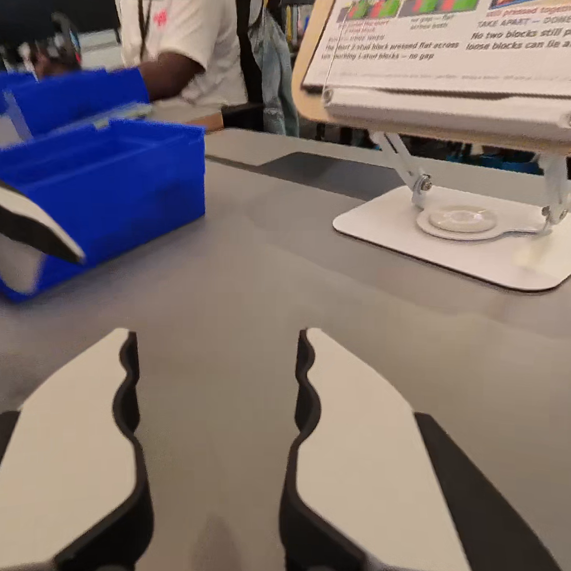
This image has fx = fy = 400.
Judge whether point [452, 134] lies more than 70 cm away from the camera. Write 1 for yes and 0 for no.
0

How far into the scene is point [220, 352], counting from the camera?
30.8 cm

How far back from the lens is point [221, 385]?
27.6 cm

